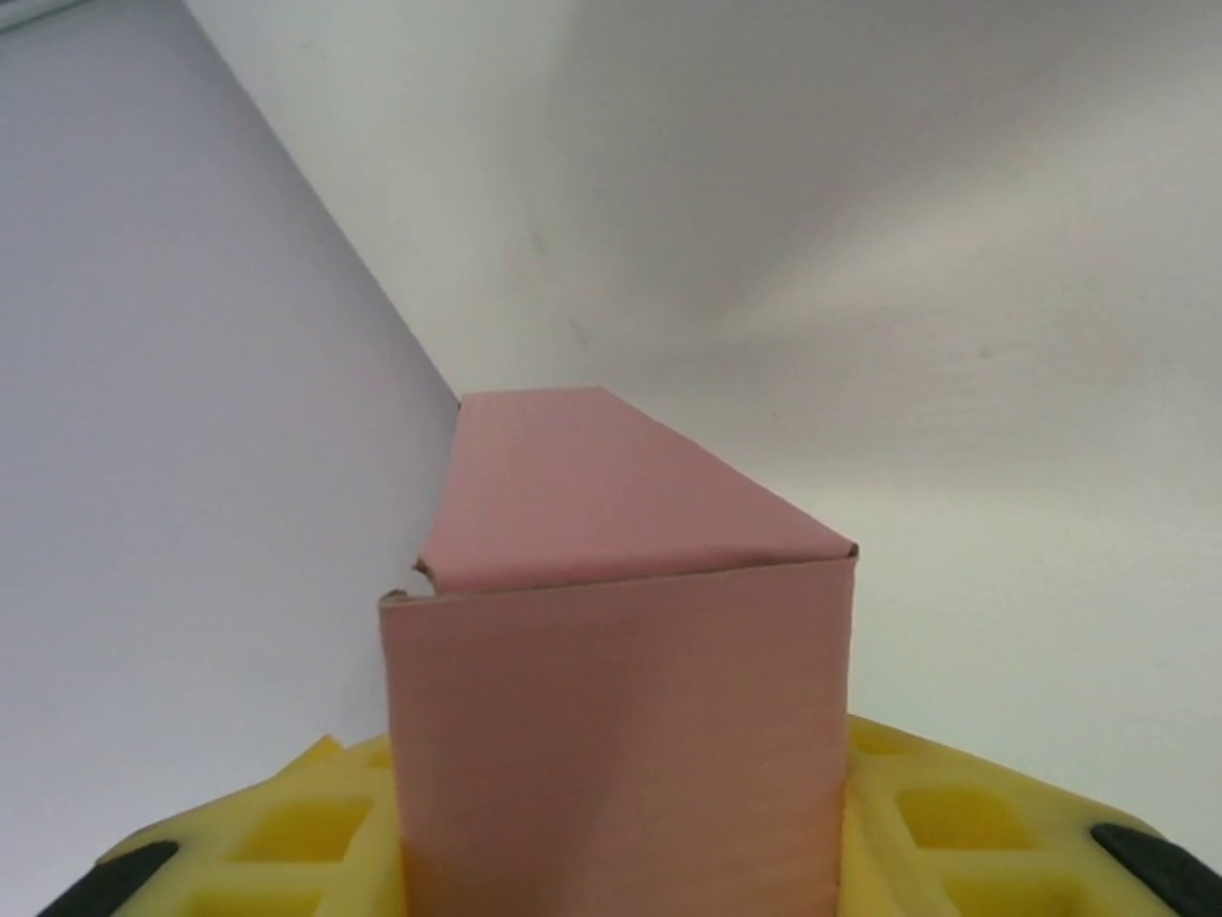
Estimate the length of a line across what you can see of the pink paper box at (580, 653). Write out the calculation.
Actual span: about 4.0 cm
Edges: (386, 653), (846, 653)
Apparent span = 846 - 386 = 460 px
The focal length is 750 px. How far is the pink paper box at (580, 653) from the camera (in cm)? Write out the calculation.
Depth = focal length * actual span / apparent span = 750 * 4.0 / 460 = 6.5 cm
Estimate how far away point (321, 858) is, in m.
0.072
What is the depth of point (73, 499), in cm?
58.2
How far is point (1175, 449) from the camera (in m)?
0.163
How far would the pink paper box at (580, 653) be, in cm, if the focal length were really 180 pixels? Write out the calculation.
Depth = focal length * actual span / apparent span = 180 * 4.0 / 460 = 1.6 cm
